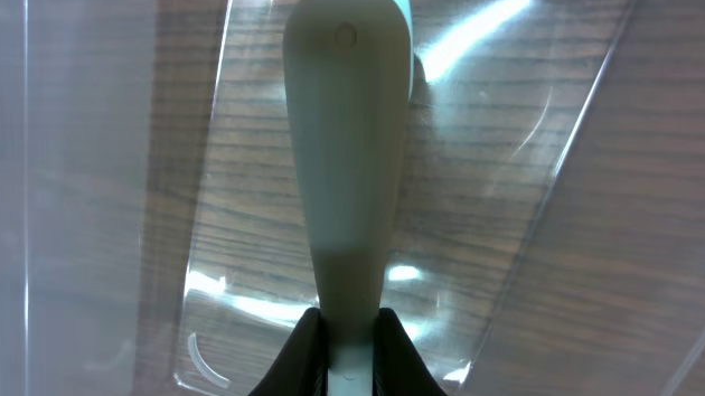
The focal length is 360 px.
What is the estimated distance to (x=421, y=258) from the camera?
180mm

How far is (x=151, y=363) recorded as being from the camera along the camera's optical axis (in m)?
0.218

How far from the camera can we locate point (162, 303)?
205 mm

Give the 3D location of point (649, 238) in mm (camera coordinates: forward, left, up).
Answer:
(164, -134, -18)

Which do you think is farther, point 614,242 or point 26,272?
point 26,272

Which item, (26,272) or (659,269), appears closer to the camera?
(659,269)

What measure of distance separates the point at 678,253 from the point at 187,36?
0.244 metres

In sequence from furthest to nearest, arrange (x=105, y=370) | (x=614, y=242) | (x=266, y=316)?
(x=105, y=370), (x=266, y=316), (x=614, y=242)

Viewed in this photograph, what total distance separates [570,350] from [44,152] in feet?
0.957

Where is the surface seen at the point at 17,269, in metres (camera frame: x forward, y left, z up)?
(0.211, 0.199, -0.042)

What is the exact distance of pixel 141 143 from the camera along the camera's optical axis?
7.10 inches

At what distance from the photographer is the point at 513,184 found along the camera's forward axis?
165 mm

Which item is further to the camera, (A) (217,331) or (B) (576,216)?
(A) (217,331)

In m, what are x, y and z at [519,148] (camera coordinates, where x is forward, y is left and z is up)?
(0.160, -0.074, 0.022)

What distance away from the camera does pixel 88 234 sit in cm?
19.8

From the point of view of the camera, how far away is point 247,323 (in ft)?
0.662

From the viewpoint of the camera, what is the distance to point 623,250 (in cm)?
16.7

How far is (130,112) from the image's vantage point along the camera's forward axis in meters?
0.177

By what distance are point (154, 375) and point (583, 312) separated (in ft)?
0.800

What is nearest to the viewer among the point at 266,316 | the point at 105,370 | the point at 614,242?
the point at 614,242

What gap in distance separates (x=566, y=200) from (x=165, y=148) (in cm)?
19.3

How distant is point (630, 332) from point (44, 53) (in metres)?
0.318

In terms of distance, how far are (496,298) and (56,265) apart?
24.5cm
